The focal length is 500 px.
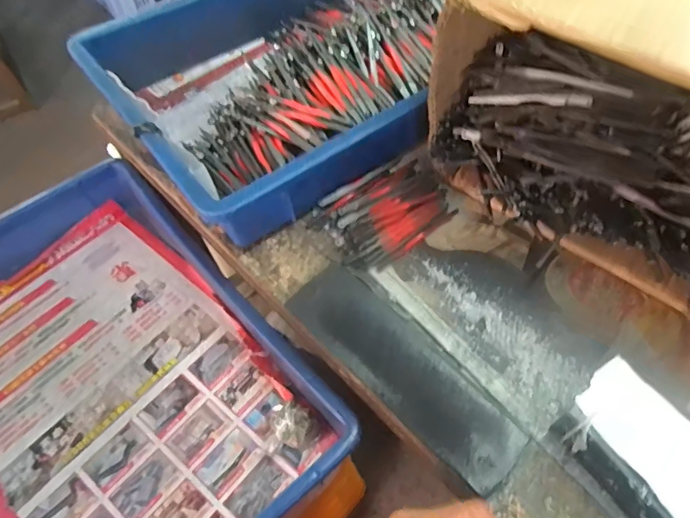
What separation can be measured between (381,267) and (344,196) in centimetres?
8.5

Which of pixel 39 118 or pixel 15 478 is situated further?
pixel 39 118

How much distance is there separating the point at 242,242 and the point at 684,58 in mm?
361

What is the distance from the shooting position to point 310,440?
469 millimetres

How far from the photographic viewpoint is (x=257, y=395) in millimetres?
506

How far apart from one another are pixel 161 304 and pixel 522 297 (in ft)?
1.252

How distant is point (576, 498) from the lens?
331 millimetres

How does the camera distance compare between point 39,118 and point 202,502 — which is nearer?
point 202,502

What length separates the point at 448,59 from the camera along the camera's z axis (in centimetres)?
39.4

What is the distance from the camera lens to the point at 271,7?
0.642 meters

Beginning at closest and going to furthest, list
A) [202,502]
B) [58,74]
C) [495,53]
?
1. [495,53]
2. [202,502]
3. [58,74]

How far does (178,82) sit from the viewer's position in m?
0.602

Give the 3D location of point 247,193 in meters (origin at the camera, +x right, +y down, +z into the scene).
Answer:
(-0.074, -0.052, 0.408)

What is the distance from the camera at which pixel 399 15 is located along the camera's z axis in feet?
1.633

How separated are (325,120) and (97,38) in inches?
9.78

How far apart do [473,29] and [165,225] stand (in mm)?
377

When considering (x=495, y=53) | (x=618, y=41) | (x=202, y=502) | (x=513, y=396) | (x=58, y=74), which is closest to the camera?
(x=618, y=41)

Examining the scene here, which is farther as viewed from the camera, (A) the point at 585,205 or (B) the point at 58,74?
(B) the point at 58,74

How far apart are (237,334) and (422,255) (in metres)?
0.215

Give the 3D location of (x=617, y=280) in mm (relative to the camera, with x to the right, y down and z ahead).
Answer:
(246, 19, 417)

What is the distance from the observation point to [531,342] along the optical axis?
395 mm

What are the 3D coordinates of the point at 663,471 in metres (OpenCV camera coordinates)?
(0.206, 0.137, 0.295)

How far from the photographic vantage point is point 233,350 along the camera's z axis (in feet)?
1.748
